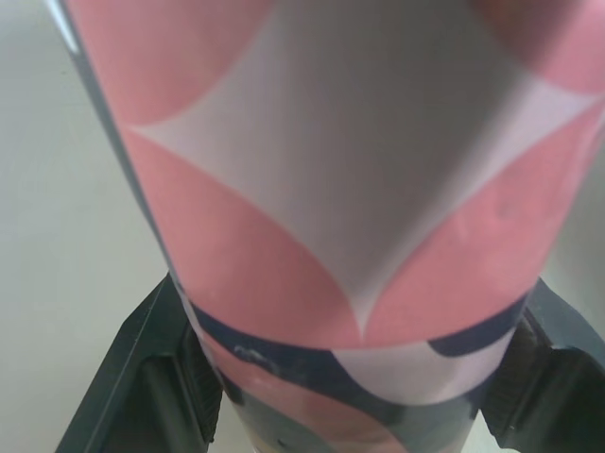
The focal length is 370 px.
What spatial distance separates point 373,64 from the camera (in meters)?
0.038

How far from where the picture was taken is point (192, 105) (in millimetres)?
43

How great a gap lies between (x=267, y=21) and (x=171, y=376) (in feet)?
0.181

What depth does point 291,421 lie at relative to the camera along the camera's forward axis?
0.061 m

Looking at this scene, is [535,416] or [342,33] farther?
[535,416]

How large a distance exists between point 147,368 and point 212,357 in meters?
0.010

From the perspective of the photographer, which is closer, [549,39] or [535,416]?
[549,39]

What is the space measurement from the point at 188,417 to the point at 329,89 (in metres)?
0.060

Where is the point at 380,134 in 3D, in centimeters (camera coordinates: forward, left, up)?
(4.1, -0.9, 1.0)

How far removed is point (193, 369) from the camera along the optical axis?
64 millimetres

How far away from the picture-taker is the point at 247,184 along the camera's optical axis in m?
0.046

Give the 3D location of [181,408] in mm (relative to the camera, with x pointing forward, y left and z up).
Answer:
(64, 21, -32)

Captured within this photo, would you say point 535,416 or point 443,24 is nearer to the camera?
point 443,24

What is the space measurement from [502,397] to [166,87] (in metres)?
0.074

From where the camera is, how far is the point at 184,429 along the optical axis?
0.216 ft

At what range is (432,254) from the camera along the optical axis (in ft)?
0.162

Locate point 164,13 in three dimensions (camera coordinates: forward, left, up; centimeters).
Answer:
(3.9, 1.5, 2.3)

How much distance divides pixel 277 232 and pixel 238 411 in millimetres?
41

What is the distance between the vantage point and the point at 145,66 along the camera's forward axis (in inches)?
1.68

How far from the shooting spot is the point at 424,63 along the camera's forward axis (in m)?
0.038
